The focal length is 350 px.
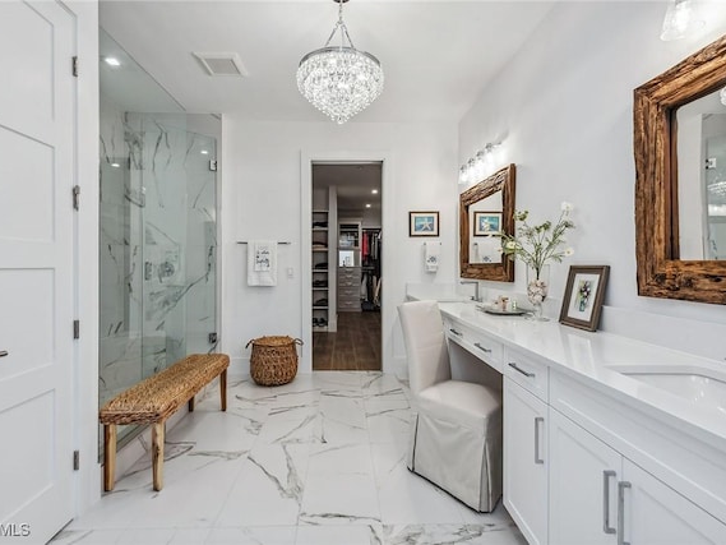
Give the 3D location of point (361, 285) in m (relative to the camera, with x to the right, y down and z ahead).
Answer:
(-0.05, 0.30, 8.36)

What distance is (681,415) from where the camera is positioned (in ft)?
2.59

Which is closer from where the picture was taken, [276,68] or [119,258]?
[119,258]

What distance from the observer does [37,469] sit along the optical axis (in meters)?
1.47

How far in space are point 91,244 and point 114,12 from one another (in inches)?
59.5

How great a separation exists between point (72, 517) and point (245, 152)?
3295 millimetres

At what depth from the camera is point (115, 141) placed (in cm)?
229

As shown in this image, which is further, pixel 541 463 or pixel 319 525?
pixel 319 525

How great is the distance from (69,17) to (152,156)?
1278 mm

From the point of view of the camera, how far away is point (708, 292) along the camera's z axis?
4.13 ft

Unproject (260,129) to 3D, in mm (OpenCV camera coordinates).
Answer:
(-1116, -1552, 3804)

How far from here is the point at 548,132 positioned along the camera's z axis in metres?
2.26

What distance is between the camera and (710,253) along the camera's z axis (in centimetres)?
128

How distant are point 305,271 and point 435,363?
2.07 meters

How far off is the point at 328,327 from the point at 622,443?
5.41 metres

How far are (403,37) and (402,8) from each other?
28 centimetres

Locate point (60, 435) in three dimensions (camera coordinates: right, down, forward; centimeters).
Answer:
(-140, 75, 158)

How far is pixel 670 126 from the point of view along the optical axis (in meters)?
1.43

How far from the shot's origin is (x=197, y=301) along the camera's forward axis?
136 inches

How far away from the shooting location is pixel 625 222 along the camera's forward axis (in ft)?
5.45

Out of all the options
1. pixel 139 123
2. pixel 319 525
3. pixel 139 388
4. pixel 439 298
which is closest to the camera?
pixel 319 525

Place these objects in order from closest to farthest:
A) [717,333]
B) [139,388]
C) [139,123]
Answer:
1. [717,333]
2. [139,388]
3. [139,123]

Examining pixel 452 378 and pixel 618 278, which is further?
pixel 452 378
